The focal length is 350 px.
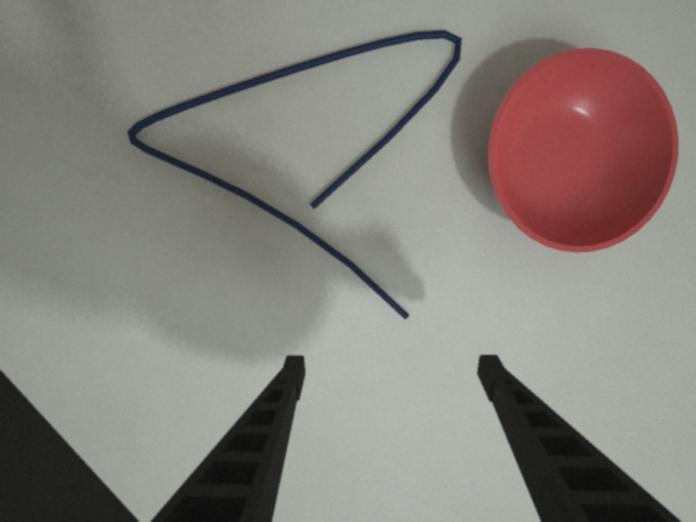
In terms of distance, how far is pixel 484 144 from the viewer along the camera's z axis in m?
0.182

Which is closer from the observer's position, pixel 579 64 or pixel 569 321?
pixel 579 64

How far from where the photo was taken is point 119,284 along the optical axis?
176 mm

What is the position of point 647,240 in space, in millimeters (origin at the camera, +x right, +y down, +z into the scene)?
(166, -11, 193)

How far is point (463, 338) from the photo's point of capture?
7.51 inches

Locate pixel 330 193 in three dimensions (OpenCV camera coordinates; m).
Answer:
(-0.009, -0.034, 0.175)

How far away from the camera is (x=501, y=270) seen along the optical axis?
189 millimetres

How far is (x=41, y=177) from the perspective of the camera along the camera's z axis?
16.9 centimetres

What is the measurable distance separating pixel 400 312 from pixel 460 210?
0.206ft

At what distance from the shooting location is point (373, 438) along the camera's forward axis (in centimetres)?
19.2

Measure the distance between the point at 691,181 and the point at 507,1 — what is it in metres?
0.140

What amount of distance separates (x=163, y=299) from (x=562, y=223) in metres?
0.209

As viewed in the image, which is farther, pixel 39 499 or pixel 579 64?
pixel 39 499

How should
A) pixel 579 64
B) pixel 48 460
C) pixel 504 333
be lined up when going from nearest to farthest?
pixel 579 64 < pixel 504 333 < pixel 48 460

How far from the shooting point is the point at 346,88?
0.573 feet

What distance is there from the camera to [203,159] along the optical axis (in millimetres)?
173

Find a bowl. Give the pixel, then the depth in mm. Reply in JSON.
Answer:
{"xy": [583, 150], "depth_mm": 182}

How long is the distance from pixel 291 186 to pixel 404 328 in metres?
0.096
